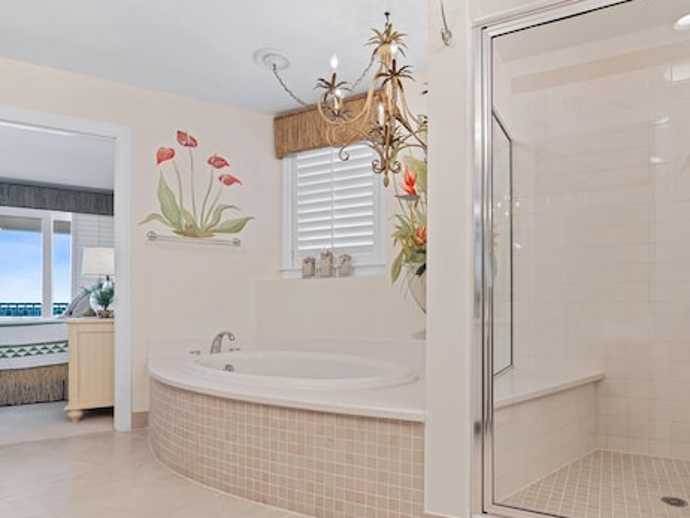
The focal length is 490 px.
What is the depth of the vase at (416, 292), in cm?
277.9
